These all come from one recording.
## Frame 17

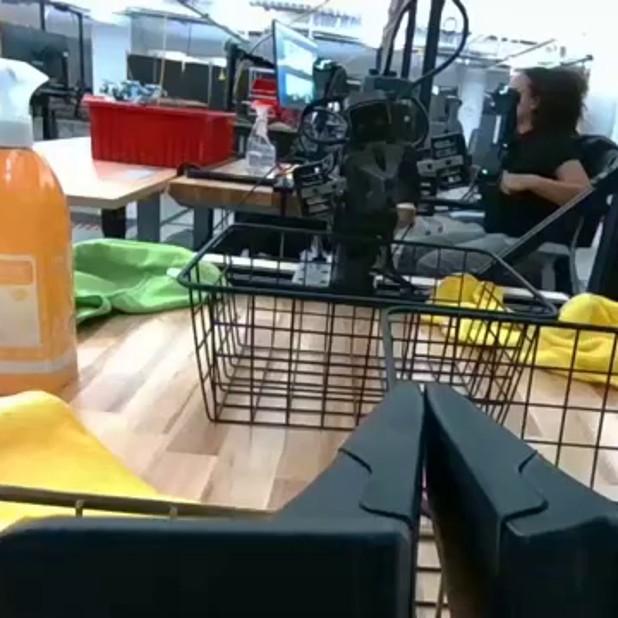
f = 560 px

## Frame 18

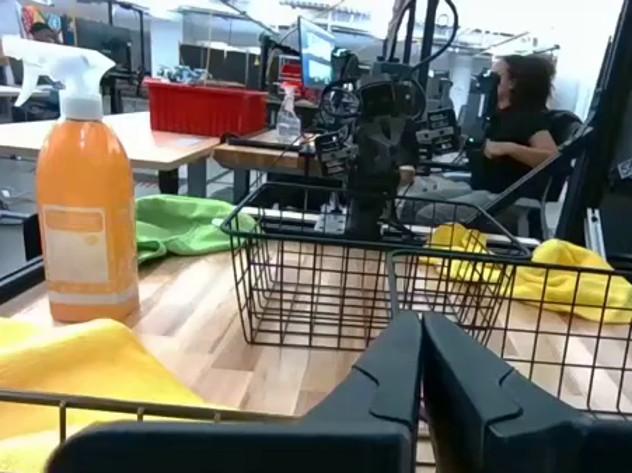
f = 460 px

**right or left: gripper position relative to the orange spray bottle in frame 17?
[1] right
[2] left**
[1] right

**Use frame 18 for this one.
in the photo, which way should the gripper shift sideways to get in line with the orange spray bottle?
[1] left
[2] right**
[1] left

